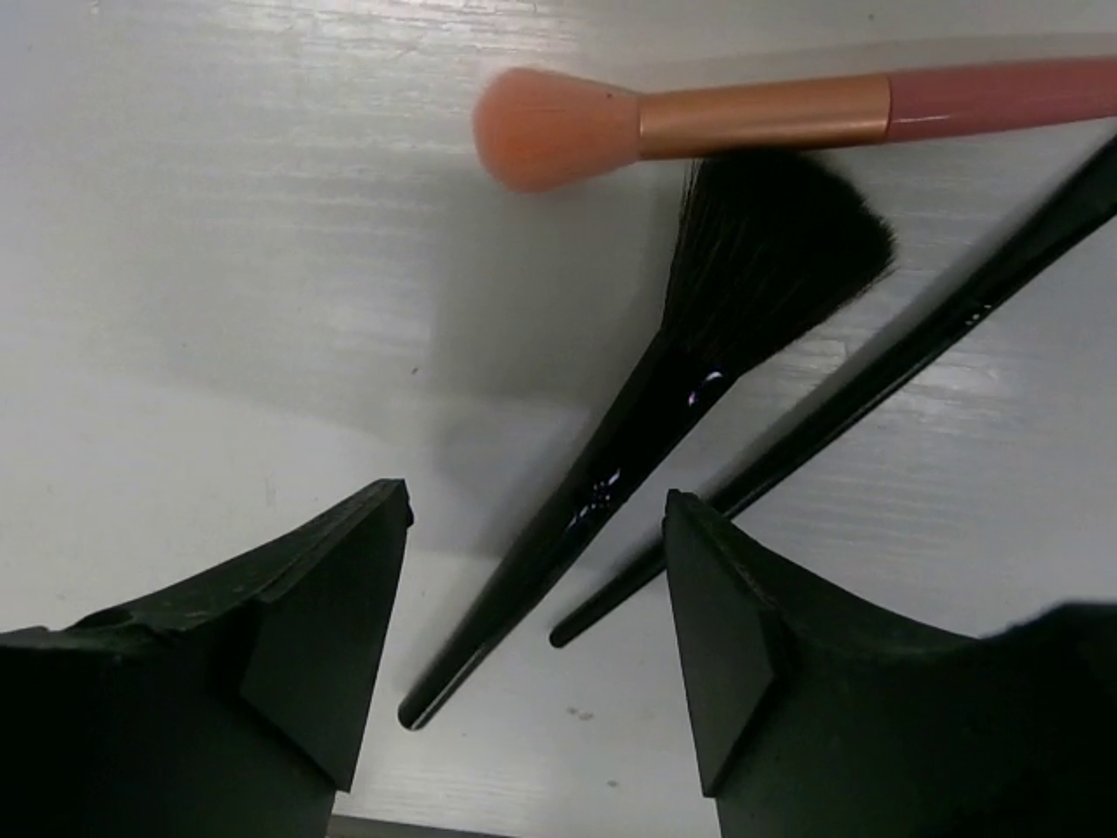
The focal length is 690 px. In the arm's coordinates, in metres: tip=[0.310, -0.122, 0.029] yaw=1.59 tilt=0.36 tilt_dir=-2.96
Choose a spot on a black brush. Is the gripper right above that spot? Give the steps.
Black brush: pixel (781, 243)
Spot straight below the gripper: (537, 462)
Offset right in the image ≈ 0.045 m
Offset up in the image ≈ 0.056 m
Image right, in the arm's axes = (cos(yaw), sin(yaw)) = (cos(1.59), sin(1.59)) = (-0.019, 1.000)
Image up, in the arm's axes = (-sin(yaw), cos(yaw)) = (-1.000, -0.019)
Move = offset right * image right + offset up * image up = 0.045 * (-0.019, 1.000) + 0.056 * (-1.000, -0.019) = (-0.057, 0.044) m
Goal = tip + move = (0.310, -0.122) + (-0.057, 0.044) = (0.253, -0.078) m
Length of the move = sqrt((-0.057)^2 + 0.044^2) = 0.072 m
Lined up (within 0.02 m)? 0.072 >= 0.02, so no
